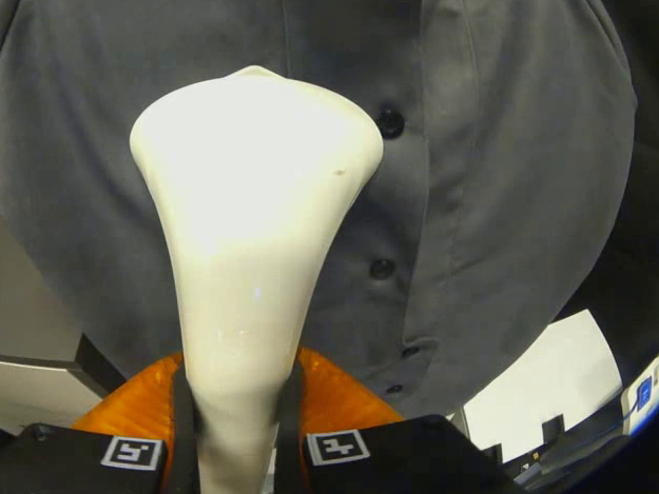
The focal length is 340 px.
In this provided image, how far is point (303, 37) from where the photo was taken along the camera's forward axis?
0.117 m

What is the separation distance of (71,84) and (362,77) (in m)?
0.133

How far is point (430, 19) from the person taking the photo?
0.121 metres

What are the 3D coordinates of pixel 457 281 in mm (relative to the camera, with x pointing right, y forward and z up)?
(94, 234, -31)

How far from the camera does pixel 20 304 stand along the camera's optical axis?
220 mm

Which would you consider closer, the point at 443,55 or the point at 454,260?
the point at 443,55

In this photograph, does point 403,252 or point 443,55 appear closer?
point 443,55

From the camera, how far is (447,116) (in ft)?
0.490

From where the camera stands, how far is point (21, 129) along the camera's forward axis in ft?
0.314

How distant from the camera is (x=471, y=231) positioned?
8.10 inches

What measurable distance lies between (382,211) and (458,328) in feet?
0.543

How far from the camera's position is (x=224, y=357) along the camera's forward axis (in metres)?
0.105

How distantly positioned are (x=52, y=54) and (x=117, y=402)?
0.171 m

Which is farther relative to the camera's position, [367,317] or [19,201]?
[367,317]

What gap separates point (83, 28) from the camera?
88 millimetres

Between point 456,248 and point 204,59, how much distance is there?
0.188 meters

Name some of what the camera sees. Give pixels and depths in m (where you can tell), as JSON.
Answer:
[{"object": "white garment steamer", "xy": [253, 237]}, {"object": "grey button-up shirt", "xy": [207, 5], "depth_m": 0.100}, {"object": "white panel", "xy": [554, 384]}]

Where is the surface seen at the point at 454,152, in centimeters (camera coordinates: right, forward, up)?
(6.8, 16.2, 5.2)
